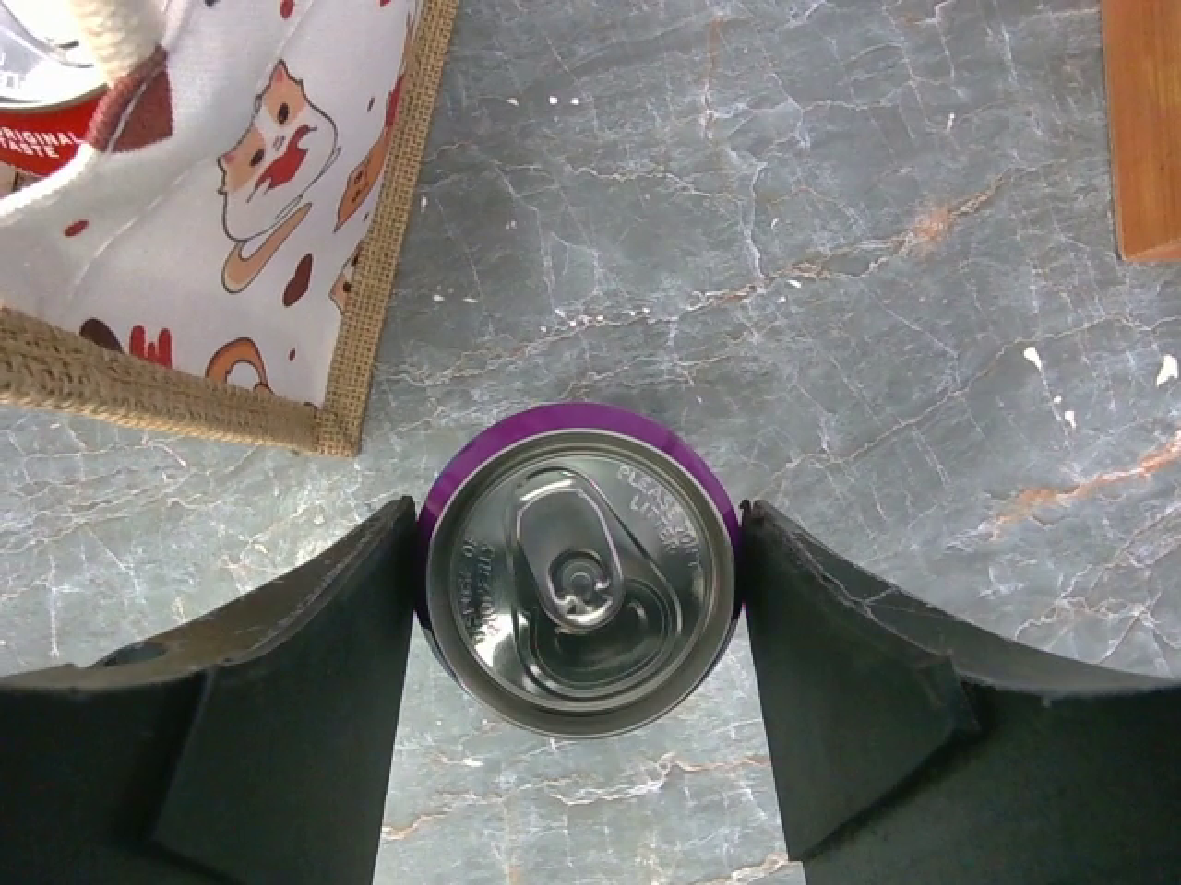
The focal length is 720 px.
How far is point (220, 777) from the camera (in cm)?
6.4
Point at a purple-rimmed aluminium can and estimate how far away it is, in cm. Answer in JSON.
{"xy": [580, 533], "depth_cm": 12.5}
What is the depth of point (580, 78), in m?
0.242
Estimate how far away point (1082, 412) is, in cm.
24.3
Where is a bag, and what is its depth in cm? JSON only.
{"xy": [198, 271], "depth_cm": 13.5}
